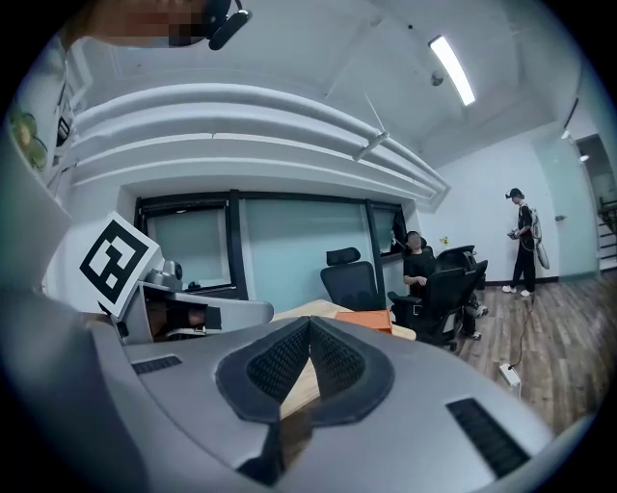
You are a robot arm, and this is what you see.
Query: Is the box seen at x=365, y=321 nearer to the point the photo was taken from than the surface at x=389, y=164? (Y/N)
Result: Y
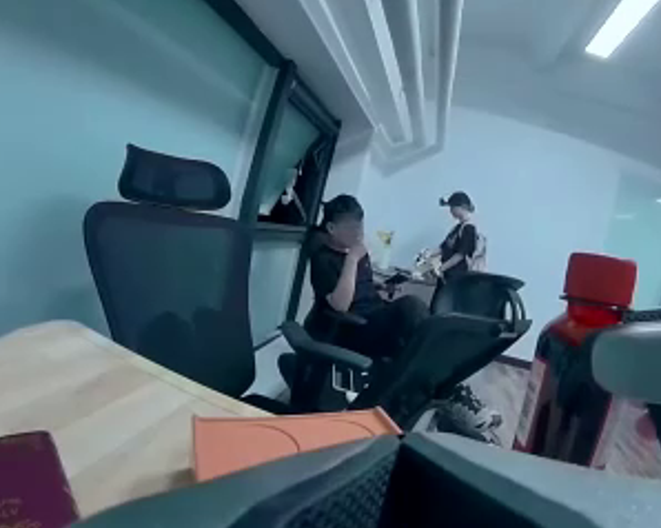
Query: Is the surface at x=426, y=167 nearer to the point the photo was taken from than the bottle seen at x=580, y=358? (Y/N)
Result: N
